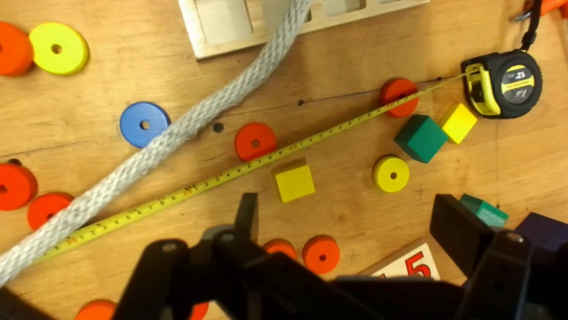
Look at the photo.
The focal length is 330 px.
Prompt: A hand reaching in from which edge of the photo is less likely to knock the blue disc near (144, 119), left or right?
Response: Right.

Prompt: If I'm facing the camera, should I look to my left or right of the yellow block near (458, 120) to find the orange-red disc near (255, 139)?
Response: Right.

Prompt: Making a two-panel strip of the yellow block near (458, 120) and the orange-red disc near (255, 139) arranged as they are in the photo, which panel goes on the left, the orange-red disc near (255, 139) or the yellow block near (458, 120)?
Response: The orange-red disc.

